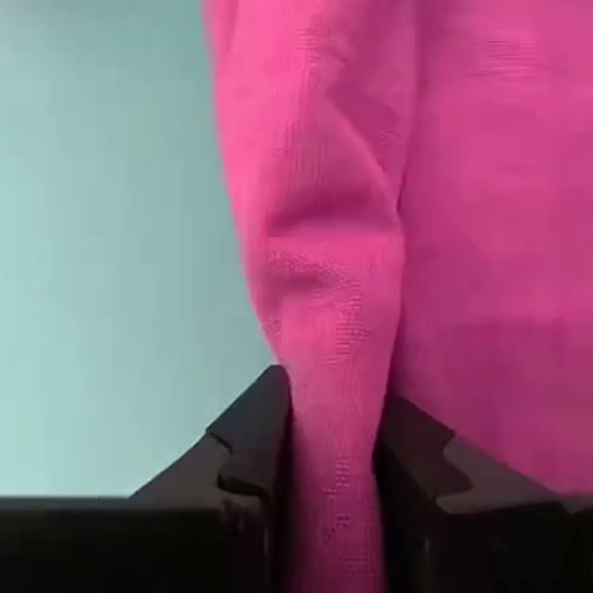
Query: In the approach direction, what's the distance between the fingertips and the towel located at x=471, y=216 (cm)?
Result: 2.3cm
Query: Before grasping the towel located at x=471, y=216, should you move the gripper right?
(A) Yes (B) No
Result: A
